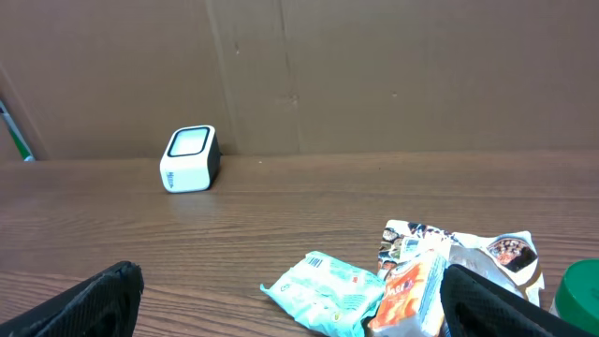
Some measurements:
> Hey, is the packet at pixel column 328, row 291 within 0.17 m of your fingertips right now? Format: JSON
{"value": false}
